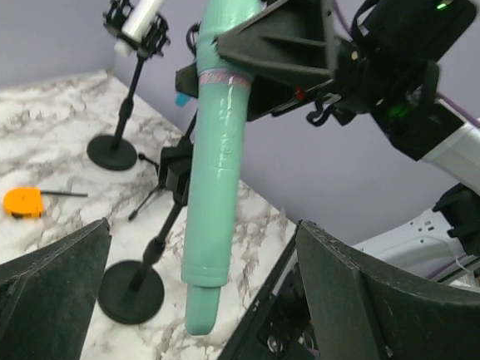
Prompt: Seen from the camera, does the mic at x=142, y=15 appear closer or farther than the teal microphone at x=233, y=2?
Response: farther

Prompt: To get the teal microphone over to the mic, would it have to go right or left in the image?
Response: left

